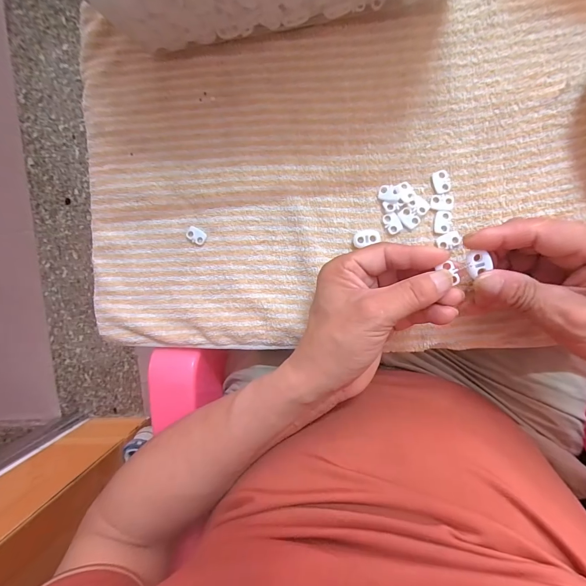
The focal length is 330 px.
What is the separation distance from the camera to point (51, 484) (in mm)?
594

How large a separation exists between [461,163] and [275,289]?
0.618 feet

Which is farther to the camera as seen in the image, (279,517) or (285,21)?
(285,21)

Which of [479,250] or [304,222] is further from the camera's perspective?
[304,222]

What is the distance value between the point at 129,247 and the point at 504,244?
1.013 feet

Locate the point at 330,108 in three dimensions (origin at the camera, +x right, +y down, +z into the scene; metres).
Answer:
(0.032, -0.158, 0.278)

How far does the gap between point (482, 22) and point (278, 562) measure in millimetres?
409

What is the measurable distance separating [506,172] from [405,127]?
9.0 centimetres

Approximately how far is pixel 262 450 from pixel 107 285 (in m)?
0.209

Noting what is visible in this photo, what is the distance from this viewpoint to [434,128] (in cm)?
27.0

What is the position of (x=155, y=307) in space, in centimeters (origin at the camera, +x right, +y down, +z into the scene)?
(-13.2, 1.4, 31.2)

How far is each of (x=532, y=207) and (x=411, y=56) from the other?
0.158m

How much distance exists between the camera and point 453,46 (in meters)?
0.263

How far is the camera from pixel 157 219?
305 millimetres

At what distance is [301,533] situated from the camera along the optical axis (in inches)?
8.04

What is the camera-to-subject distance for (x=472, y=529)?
0.653 feet

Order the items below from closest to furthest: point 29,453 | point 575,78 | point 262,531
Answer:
point 262,531 → point 575,78 → point 29,453

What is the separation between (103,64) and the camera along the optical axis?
0.968ft

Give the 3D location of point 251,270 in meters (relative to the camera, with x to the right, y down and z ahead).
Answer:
(-0.038, -0.020, 0.297)

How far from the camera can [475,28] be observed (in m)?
0.259

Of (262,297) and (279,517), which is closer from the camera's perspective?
(279,517)

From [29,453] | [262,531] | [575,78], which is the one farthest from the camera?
[29,453]

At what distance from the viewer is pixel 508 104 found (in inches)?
10.29
